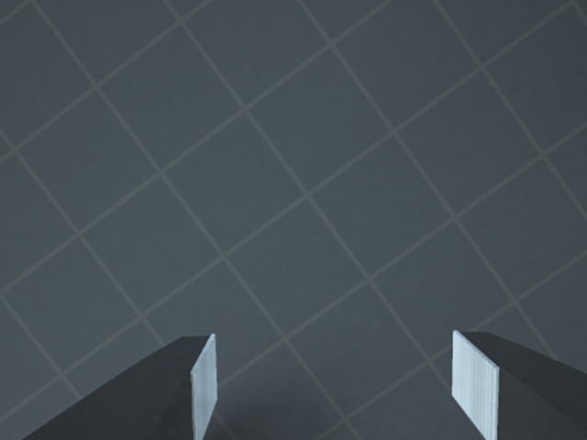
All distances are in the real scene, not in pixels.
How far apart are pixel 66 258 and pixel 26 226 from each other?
2.3 centimetres

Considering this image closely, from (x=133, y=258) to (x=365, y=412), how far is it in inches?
5.13

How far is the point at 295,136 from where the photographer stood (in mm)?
183

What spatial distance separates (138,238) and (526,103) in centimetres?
18.6

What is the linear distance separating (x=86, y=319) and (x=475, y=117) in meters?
0.20

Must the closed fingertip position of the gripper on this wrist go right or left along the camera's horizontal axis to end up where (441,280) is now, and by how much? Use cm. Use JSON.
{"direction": "right", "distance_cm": 5.8}

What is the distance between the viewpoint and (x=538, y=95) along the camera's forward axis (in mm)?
180

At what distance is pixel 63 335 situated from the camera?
19.0 cm

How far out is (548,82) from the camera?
0.590 ft

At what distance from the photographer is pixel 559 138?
0.18 meters

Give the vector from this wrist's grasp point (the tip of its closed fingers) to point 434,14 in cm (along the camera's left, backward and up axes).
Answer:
(-5.2, -7.4, 12.8)

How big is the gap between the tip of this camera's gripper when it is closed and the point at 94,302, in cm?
13.4

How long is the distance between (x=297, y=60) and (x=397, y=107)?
5.0cm

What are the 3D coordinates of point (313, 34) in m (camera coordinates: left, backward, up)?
(-0.009, -0.180, 0.083)

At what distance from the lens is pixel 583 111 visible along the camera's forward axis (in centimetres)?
18.0

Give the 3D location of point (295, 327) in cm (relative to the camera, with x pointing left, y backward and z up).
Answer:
(-0.1, -18.8, -5.0)

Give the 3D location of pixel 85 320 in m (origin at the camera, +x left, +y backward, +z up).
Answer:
(0.098, -0.190, -0.047)

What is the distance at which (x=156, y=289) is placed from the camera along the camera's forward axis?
0.19 meters

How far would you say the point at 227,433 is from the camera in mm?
192

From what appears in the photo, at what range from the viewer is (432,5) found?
0.18 metres

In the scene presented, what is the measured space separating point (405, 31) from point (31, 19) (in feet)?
0.55
